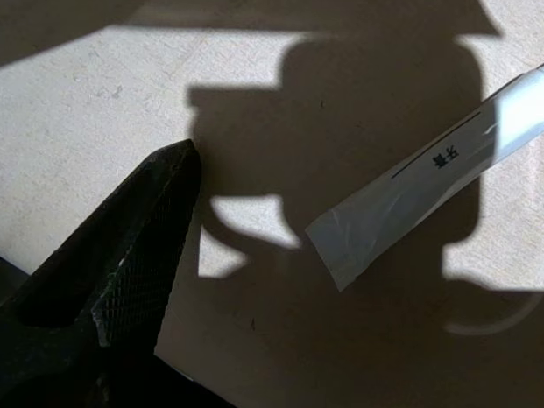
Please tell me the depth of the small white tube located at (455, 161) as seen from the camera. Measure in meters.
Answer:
0.113 meters.
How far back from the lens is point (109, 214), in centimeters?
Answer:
9.8 centimeters.
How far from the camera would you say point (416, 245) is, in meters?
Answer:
0.128 meters.
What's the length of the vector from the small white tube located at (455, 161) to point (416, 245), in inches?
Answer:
1.0 inches.
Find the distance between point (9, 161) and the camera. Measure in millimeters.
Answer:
139 millimeters.
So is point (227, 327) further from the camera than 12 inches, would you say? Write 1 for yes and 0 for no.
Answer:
0
